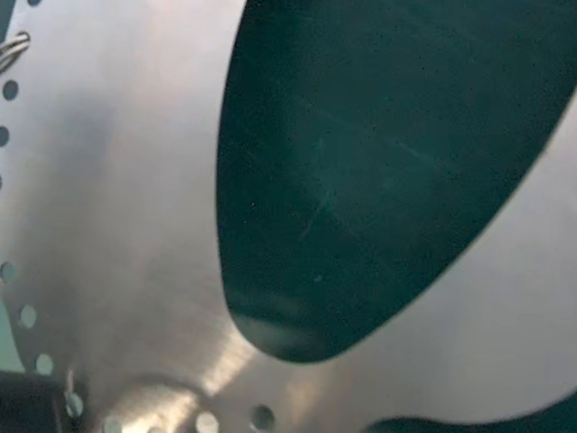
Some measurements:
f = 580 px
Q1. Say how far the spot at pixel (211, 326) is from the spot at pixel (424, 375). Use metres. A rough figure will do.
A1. My estimate is 0.04 m.

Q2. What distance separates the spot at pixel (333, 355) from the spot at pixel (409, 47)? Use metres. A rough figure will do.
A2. It comes to 0.06 m.

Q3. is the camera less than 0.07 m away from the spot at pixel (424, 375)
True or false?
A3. false

